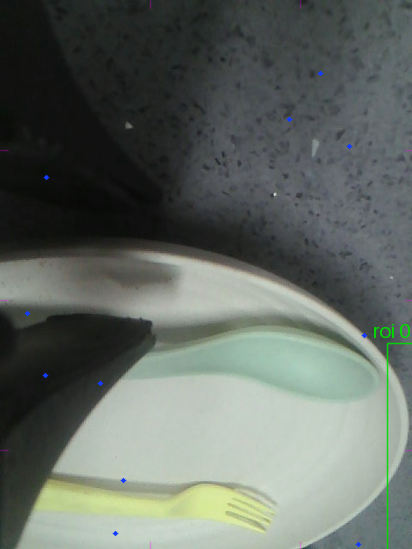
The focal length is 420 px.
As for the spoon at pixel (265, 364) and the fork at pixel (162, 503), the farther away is the fork.
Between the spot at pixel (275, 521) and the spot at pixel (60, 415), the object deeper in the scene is the spot at pixel (275, 521).
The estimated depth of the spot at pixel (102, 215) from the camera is 0.130 meters.
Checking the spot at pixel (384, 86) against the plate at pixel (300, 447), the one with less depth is the spot at pixel (384, 86).
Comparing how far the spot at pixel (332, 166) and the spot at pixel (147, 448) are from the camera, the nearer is the spot at pixel (332, 166).
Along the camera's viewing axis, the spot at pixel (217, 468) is 0.216 meters out.
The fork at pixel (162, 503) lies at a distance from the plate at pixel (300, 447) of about 0.078 meters.
